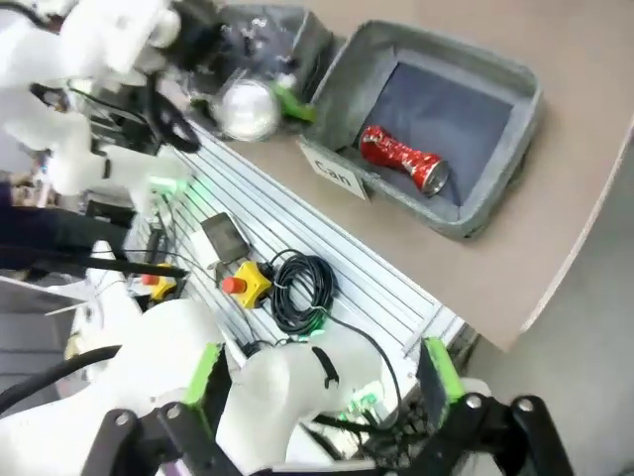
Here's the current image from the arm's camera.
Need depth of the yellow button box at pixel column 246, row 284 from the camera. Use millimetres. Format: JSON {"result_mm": 748}
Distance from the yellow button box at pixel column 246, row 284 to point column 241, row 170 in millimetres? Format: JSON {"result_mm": 314}
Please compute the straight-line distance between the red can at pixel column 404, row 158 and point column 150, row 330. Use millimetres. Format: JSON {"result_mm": 372}
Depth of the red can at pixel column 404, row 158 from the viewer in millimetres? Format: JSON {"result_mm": 445}
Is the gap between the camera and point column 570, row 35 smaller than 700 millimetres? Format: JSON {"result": true}
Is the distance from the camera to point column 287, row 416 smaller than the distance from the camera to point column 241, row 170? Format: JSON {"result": true}
